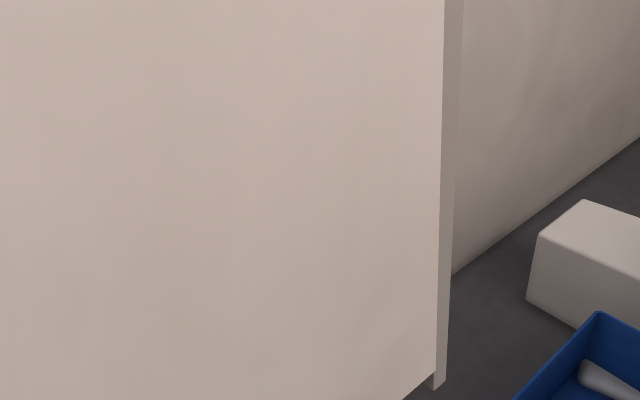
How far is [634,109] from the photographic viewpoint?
1.803 m

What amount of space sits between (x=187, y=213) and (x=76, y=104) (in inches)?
2.72

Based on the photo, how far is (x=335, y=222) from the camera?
0.261 metres

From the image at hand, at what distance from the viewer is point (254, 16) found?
17.9 cm

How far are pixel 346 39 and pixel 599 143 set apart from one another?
1947 mm

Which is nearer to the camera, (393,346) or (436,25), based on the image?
(436,25)

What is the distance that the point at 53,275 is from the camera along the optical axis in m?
0.170

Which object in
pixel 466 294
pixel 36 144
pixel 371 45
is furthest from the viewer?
pixel 466 294

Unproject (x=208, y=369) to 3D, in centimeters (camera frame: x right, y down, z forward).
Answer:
(-7.1, 10.8, 24.4)

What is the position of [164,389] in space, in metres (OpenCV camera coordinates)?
(-0.093, 0.113, 0.230)

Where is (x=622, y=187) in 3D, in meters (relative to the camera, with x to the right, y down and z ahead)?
(1.306, -0.054, 1.660)

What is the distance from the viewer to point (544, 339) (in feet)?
3.667

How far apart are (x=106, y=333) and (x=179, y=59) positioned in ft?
0.460

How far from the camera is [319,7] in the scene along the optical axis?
196 millimetres

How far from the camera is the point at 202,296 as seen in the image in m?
0.221

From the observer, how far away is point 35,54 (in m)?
0.139

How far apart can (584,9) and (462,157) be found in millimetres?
642

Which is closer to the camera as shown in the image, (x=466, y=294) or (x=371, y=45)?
(x=371, y=45)

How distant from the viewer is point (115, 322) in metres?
0.196

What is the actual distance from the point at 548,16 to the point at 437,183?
112.2cm

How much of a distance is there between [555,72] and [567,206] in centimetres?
62.0

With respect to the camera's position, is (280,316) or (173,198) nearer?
(173,198)

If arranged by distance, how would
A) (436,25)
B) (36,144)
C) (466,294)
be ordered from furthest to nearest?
1. (466,294)
2. (436,25)
3. (36,144)
